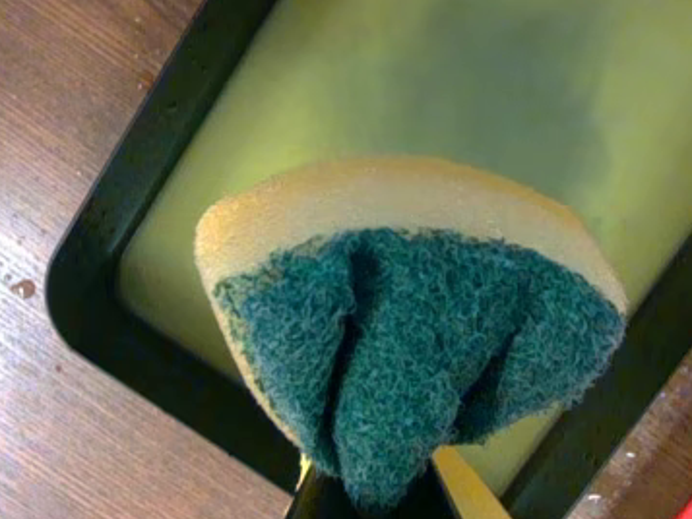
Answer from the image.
point (563, 198) camera range: 227 millimetres
real distance point (563, 198) to point (689, 53): 68 millimetres
distance point (243, 314) to point (181, 415): 156 millimetres
depth to point (689, 53): 216 millimetres
